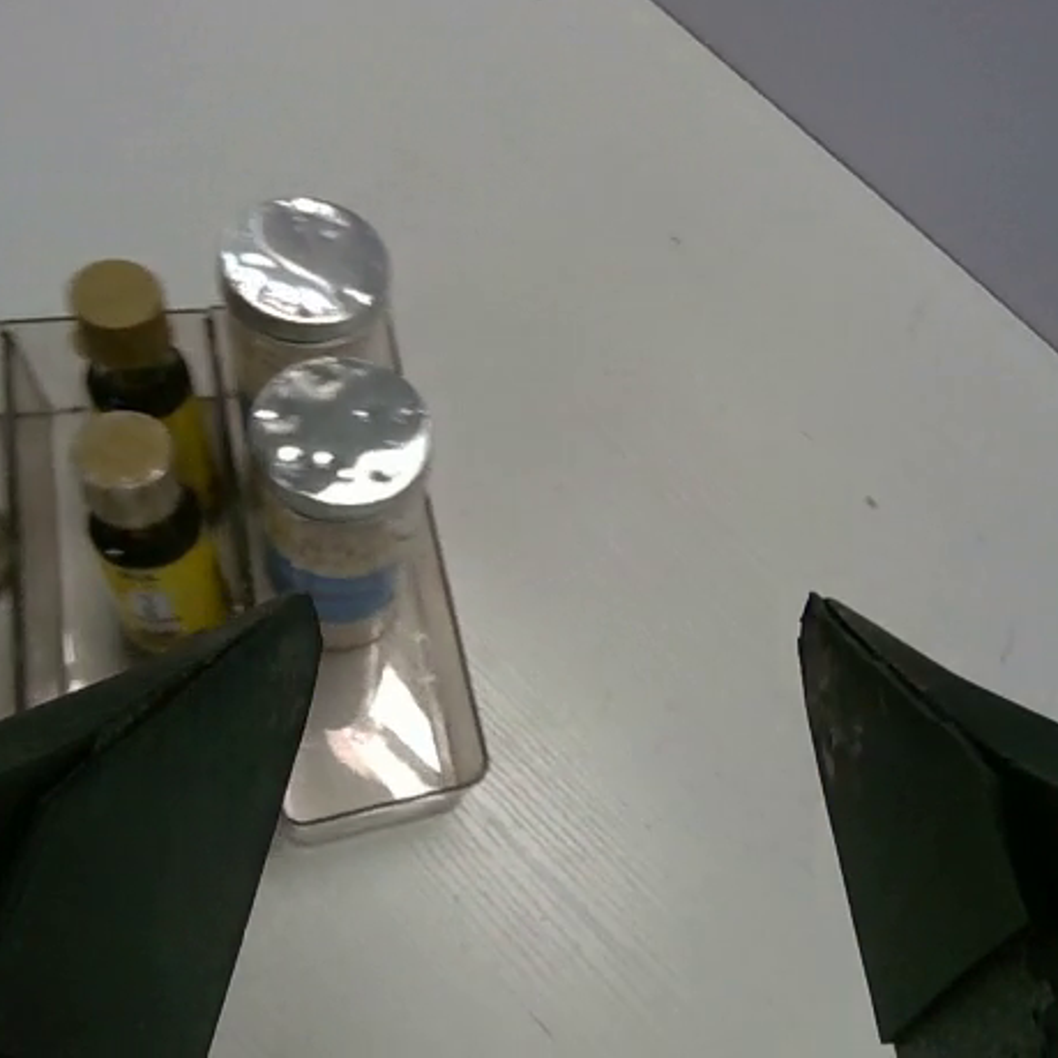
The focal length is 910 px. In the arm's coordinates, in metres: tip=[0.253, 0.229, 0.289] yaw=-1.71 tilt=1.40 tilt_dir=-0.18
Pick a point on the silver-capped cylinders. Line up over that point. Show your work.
Silver-capped cylinders: pixel (337, 441)
Spot straight below the gripper: (417, 862)
Error right in the image ≈ -0.049 m
Error up in the image ≈ 0.103 m
Image right, in the arm's axes = (cos(yaw), sin(yaw)) = (cos(-1.71), sin(-1.71)) = (-0.139, -0.990)
Image up, in the arm's axes = (-sin(yaw), cos(yaw)) = (0.990, -0.139)
Move = error right × image right + error up × image up = -0.049 × (-0.139, -0.990) + 0.103 × (0.990, -0.139) = (0.109, 0.034) m
Target = tip + move = (0.253, 0.229) + (0.109, 0.034) = (0.362, 0.263) m
Length of the move = √(0.109² + 0.034²) = 0.114 m
Lined up to begin with (within 0.02 m)? 0.114 ≥ 0.02, so no
